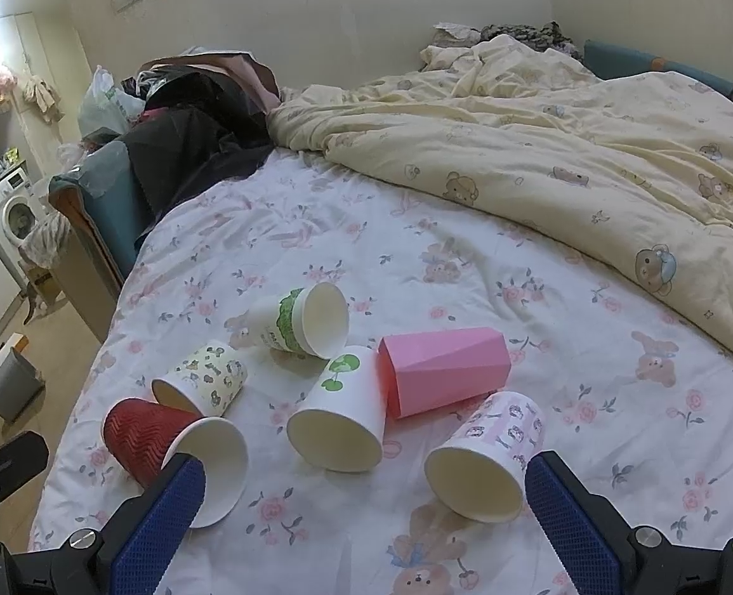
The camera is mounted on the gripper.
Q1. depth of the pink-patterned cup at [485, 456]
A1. 200 mm

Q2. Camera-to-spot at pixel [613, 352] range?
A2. 306 mm

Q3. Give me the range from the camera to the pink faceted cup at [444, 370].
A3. 283 mm

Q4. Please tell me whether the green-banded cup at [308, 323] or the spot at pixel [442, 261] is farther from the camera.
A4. the spot at pixel [442, 261]

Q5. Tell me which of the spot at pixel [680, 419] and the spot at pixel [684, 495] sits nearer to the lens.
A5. the spot at pixel [684, 495]

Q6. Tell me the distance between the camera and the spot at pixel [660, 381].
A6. 267 mm

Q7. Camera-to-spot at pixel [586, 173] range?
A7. 456 mm

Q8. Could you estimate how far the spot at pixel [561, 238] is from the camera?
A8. 434 mm

